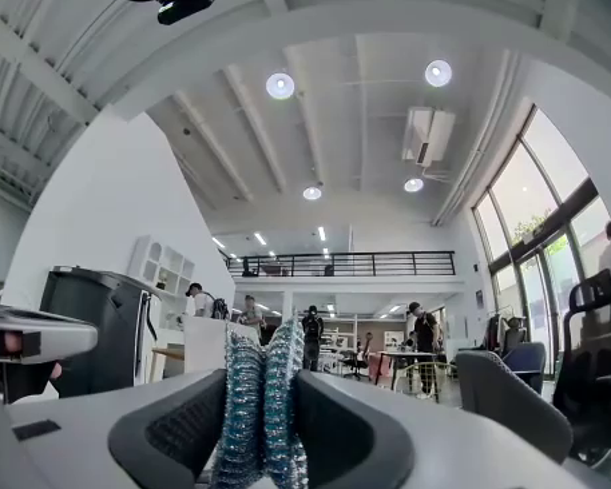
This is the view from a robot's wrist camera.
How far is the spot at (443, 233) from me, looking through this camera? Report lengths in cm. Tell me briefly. The estimated depth of the spot at (443, 233) from the camera is 603.1 centimetres.
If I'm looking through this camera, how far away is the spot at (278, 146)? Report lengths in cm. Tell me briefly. From where the picture was taken, the spot at (278, 146) is about 595.7 centimetres away.
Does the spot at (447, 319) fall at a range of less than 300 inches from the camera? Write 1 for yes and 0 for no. 1
